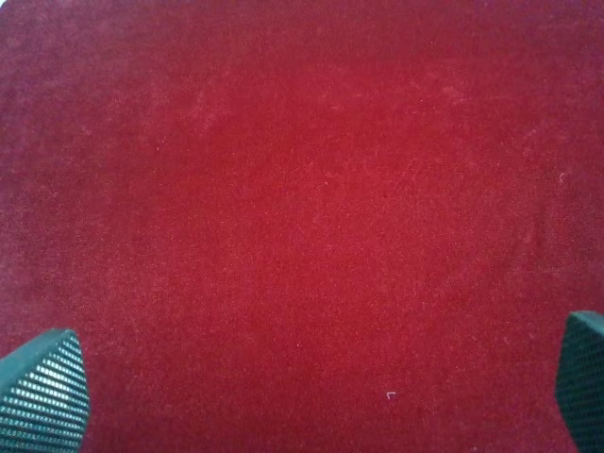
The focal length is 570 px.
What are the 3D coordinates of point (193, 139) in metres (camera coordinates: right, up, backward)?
(-0.092, 0.074, -0.477)

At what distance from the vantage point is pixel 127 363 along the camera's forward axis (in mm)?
373

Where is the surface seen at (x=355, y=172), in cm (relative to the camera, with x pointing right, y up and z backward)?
(4.0, 4.4, -45.2)

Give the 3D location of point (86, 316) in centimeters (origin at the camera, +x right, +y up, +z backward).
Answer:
(-14.8, -6.0, -39.3)

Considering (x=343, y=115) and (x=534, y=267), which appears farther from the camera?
(x=343, y=115)

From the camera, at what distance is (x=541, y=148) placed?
456 mm

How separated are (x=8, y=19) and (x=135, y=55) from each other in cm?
14.8

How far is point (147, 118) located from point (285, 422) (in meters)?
0.283

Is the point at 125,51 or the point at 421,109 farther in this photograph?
the point at 125,51

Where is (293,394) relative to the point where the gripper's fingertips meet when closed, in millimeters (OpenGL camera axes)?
(-10, -75, -238)

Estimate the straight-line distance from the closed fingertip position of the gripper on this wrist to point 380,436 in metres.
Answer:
0.245

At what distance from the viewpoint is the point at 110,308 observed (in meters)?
0.396

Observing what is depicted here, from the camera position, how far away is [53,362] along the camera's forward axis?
0.345 ft

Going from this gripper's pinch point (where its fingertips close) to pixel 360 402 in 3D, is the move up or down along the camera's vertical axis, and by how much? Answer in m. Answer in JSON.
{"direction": "down", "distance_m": 0.079}

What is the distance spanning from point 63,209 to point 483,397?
328 millimetres

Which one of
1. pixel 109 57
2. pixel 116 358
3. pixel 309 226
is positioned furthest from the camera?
pixel 109 57

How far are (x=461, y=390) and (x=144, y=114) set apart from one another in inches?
13.21

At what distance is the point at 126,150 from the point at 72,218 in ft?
0.239

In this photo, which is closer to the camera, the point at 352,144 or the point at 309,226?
the point at 309,226

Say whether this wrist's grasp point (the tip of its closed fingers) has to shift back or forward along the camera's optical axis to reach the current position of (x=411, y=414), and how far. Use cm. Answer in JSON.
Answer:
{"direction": "forward", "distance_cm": 22.9}

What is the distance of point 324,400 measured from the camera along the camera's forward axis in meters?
0.355

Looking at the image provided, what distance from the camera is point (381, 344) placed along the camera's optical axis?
37.3 cm

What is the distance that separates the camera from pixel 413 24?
545mm

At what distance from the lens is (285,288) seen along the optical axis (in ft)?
1.307

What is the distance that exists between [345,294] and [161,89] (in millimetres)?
257

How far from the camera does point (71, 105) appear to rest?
0.505 meters

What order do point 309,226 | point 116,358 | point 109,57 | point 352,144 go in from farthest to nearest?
point 109,57 → point 352,144 → point 309,226 → point 116,358
